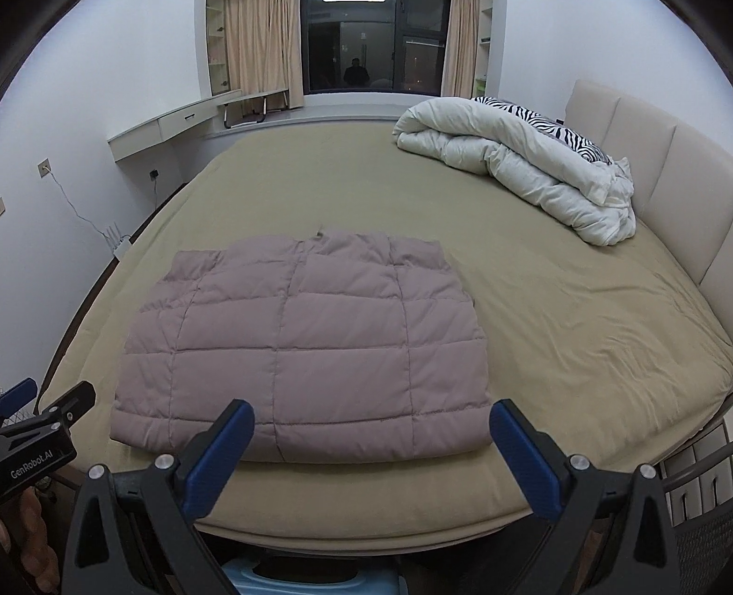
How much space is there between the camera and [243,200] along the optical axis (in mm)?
648

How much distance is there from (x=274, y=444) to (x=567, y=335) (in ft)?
1.323

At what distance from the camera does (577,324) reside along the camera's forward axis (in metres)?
0.359

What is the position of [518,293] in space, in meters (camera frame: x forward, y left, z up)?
(0.404, -0.237, 0.009)

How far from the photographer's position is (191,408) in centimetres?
22.1

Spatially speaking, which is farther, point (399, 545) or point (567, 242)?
point (567, 242)

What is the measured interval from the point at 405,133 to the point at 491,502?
1.074 meters

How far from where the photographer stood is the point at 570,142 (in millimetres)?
608

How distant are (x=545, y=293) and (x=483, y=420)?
0.274 meters

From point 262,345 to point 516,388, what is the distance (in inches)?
11.16

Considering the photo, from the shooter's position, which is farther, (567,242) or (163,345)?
(567,242)

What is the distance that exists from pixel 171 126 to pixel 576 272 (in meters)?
1.973

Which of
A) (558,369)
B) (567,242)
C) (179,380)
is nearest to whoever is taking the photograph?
(179,380)

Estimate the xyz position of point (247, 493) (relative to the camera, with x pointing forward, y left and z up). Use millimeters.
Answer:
(208, 114, -183)

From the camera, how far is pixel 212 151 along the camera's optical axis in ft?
5.830

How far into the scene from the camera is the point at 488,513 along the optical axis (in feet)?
0.644

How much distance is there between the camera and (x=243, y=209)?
612mm

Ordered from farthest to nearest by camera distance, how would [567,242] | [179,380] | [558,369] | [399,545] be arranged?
1. [567,242]
2. [558,369]
3. [179,380]
4. [399,545]

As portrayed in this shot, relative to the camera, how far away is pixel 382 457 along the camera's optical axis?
0.228 m

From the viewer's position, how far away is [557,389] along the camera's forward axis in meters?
0.283

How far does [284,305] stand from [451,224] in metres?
0.395

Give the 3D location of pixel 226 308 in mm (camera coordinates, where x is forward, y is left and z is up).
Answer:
(290, 154, -10)

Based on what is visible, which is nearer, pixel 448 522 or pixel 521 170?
pixel 448 522
